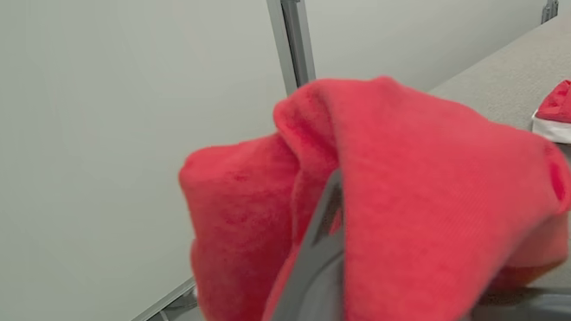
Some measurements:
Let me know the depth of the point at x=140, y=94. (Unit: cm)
Somewhere near 62.3 cm.

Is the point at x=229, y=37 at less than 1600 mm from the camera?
yes

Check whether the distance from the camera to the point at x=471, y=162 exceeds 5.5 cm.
yes

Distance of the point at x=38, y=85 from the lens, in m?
0.549 m, roughly.

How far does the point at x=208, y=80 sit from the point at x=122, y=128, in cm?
13.8 cm

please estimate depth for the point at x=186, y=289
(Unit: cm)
Its depth is about 78.7 cm.

